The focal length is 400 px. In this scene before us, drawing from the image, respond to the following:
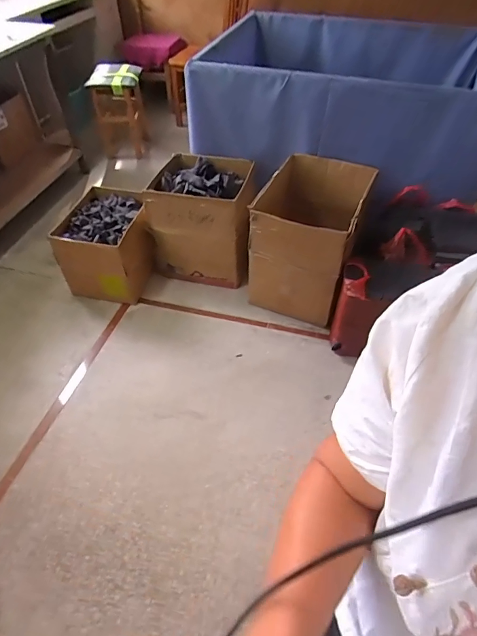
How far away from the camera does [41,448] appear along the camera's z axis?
1.37m

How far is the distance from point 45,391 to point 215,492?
757 mm

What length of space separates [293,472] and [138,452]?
51.7cm

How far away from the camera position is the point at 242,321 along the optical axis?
5.697 ft

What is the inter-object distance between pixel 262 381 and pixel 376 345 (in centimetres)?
125.0

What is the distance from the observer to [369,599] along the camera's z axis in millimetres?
397

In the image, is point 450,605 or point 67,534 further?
point 67,534

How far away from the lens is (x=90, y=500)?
1.22 metres

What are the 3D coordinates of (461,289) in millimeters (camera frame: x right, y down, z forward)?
(128, -16, 228)

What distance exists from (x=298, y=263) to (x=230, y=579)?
106.8 centimetres

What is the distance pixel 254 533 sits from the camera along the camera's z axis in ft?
3.85

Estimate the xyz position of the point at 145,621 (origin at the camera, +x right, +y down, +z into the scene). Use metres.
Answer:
(-0.242, 0.792, 1.034)

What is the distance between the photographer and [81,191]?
261.8cm

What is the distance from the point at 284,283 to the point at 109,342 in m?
0.76

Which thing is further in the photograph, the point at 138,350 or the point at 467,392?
the point at 138,350

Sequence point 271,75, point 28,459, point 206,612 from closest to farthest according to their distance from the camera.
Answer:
point 206,612
point 28,459
point 271,75

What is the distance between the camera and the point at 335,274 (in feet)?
5.03

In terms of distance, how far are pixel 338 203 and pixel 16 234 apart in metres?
1.79

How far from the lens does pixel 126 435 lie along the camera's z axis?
1.37 meters

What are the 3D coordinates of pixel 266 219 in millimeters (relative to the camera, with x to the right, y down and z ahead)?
(100, -349, 1399)

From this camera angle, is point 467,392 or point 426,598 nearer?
point 467,392

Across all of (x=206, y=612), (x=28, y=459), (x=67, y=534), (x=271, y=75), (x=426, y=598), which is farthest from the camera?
(x=271, y=75)

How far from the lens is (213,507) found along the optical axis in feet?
4.04
